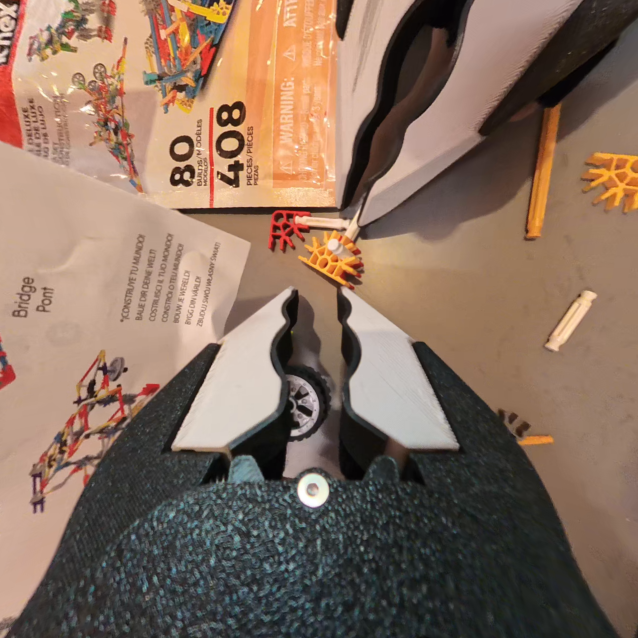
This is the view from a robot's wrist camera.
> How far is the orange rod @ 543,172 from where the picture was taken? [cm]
It's roughly 13.5 centimetres from the lens.
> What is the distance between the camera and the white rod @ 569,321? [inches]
That's 5.3 inches.
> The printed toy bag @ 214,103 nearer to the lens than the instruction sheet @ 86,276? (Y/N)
N
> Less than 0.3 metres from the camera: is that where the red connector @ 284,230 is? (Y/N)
Y
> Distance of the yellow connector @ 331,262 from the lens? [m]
0.153 metres or so.
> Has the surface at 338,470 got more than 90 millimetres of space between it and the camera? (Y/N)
Y
